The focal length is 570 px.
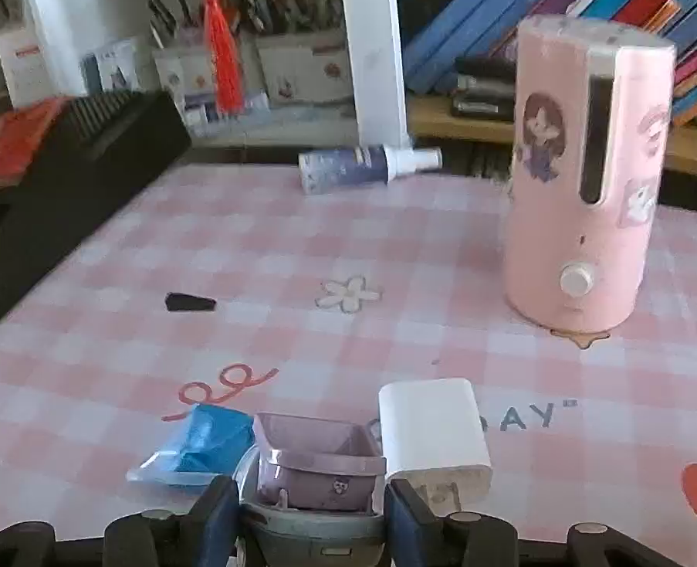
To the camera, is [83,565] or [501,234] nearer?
[83,565]

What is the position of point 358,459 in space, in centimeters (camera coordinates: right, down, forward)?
(0.3, 4.2, 13.3)

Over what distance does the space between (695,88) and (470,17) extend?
0.738 feet

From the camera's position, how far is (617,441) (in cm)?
25.2

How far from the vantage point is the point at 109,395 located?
303mm

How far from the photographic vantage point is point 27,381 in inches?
12.54

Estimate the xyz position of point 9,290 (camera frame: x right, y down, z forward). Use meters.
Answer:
(-0.258, -0.001, 0.388)

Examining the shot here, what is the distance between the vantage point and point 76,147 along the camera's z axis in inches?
19.75

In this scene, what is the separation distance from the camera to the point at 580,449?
25.0 centimetres

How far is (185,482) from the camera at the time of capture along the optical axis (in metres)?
0.233

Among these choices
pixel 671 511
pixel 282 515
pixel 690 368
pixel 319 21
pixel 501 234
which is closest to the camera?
pixel 282 515

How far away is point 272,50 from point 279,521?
62.6 centimetres

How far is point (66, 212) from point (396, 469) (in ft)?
1.203

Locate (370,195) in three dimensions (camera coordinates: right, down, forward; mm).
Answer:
(18, -72, 471)

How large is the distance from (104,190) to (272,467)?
430 mm

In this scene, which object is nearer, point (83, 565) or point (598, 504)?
point (83, 565)

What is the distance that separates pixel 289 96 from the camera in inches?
26.31

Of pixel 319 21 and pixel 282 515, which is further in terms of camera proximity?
pixel 319 21

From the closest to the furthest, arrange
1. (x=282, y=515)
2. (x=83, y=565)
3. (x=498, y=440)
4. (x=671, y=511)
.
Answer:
(x=83, y=565) < (x=282, y=515) < (x=671, y=511) < (x=498, y=440)

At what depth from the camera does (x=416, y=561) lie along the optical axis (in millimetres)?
91

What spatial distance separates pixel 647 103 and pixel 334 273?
225 millimetres

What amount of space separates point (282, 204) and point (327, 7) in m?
0.320

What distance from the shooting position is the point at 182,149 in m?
0.593
